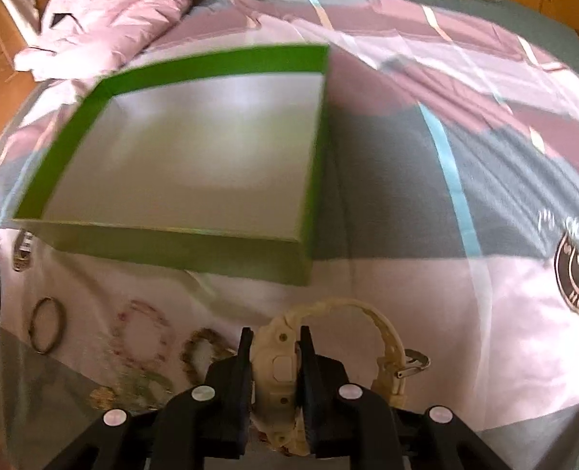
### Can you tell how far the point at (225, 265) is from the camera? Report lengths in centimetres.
19.4 cm

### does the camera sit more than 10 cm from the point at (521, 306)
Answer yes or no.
Yes

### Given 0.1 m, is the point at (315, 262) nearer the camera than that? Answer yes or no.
No

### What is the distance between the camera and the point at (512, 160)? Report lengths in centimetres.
22.6 cm

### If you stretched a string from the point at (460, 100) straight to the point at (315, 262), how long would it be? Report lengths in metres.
0.240 m

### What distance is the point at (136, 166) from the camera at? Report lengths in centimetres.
28.6 cm

